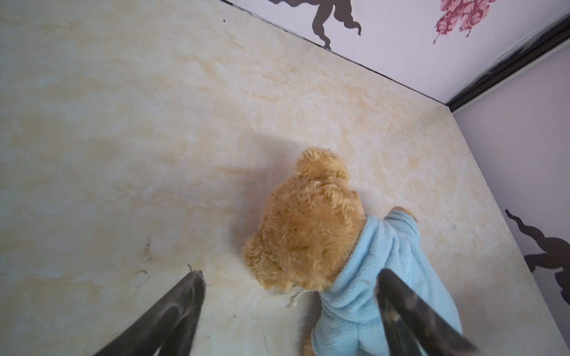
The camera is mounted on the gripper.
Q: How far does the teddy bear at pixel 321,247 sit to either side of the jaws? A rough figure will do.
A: right by 32 millimetres
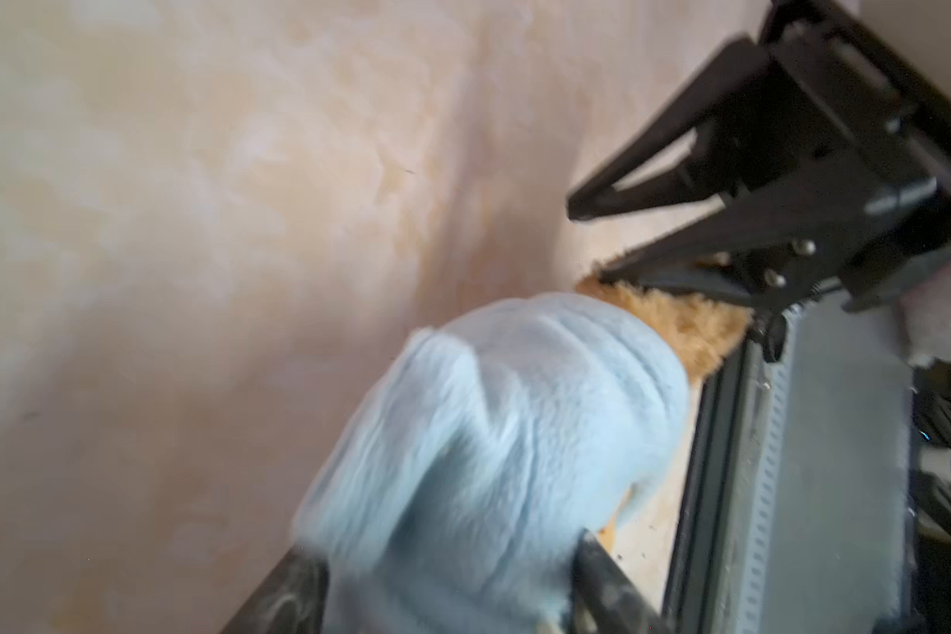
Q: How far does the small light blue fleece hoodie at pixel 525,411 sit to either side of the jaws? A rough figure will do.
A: right by 20 millimetres
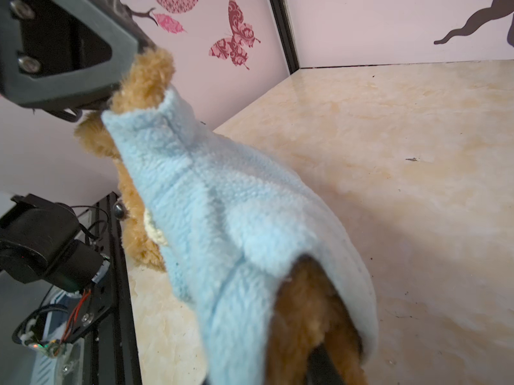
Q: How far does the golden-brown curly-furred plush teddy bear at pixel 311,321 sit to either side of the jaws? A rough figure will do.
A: right by 11 millimetres
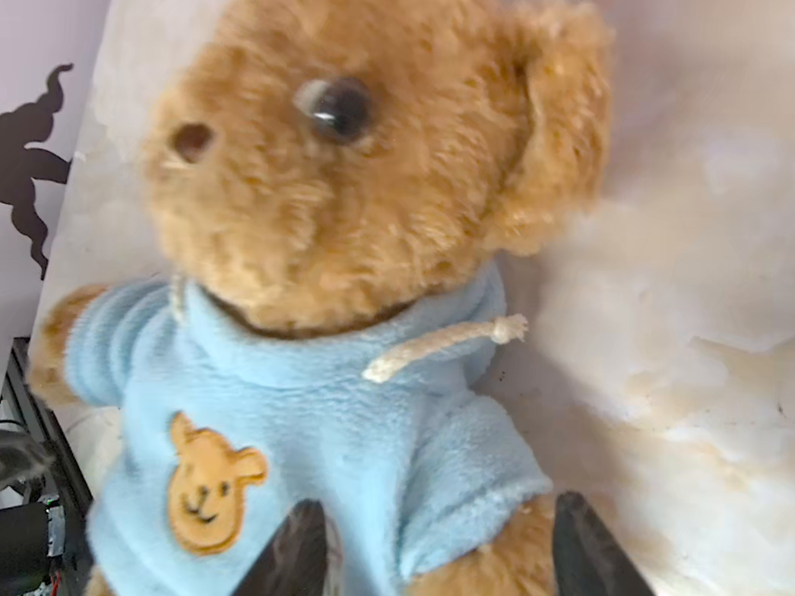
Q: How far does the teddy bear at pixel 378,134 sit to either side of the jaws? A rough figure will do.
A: left by 13 millimetres
